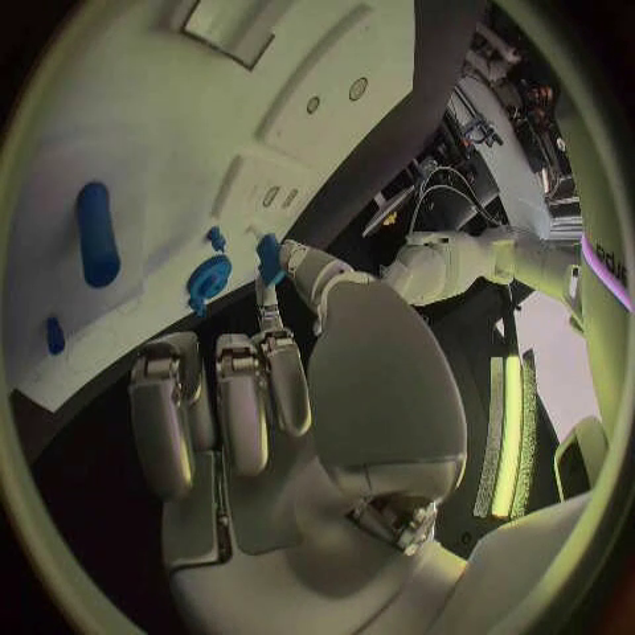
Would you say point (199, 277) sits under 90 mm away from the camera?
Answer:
No
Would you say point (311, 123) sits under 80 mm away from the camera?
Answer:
No
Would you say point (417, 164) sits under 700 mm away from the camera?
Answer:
No
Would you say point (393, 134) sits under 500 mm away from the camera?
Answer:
Yes
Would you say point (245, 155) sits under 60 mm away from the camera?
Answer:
No
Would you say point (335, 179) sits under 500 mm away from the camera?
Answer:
Yes
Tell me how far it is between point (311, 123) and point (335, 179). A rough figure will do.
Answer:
148 mm
